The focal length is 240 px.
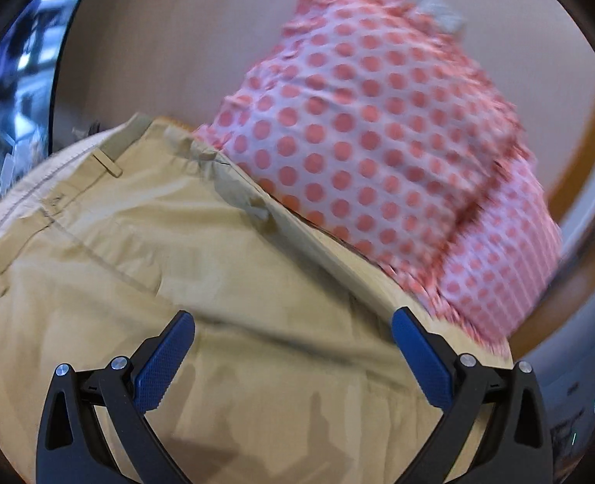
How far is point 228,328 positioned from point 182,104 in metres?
0.47

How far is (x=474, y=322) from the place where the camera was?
16.38 inches

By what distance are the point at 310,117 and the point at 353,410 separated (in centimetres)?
34.6

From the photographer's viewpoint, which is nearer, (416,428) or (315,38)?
(416,428)

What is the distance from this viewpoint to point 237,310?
174 millimetres

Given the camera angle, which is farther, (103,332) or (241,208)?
(241,208)

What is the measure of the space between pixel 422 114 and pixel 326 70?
0.16 meters

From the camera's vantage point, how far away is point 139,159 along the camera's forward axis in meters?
0.24

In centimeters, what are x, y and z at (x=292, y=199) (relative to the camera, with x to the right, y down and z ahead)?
(-0.7, -6.2, 34.7)

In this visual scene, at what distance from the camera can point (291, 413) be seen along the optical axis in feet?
0.49

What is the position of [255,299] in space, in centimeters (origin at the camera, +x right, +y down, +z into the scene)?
(-3.4, 4.6, 18.4)

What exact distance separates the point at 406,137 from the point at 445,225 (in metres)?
0.18

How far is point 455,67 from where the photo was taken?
26.1 cm

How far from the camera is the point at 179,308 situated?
6.22 inches

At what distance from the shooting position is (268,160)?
32.3cm

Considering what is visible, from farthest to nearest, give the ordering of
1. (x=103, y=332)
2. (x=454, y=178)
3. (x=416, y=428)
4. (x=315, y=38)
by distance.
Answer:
(x=454, y=178)
(x=315, y=38)
(x=416, y=428)
(x=103, y=332)

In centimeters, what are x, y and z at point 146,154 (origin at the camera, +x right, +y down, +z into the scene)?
(-19.3, -11.2, 24.6)

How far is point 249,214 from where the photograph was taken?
27.2cm

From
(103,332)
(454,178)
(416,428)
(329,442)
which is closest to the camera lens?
(103,332)

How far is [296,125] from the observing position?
0.980 feet

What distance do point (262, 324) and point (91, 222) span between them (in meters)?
0.17

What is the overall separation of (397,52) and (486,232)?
1.266 feet

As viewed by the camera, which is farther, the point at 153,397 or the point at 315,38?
the point at 315,38
